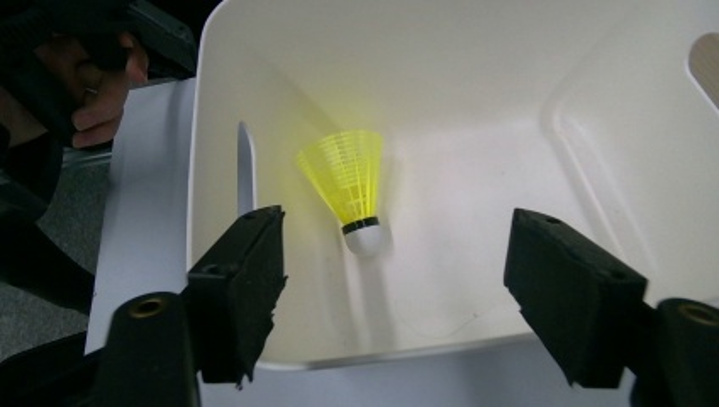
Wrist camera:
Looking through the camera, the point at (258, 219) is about 9.2 centimeters away.
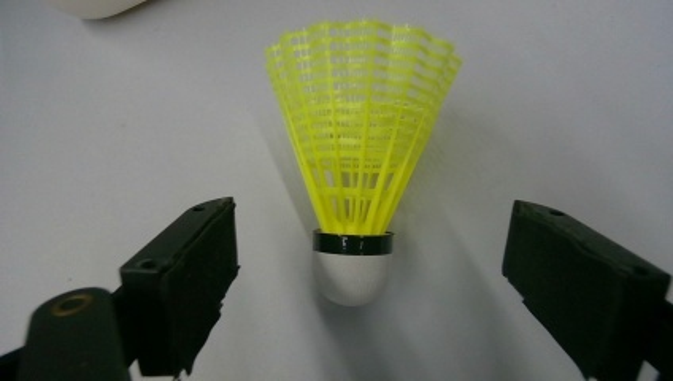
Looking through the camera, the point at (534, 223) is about 8.0 centimeters away.
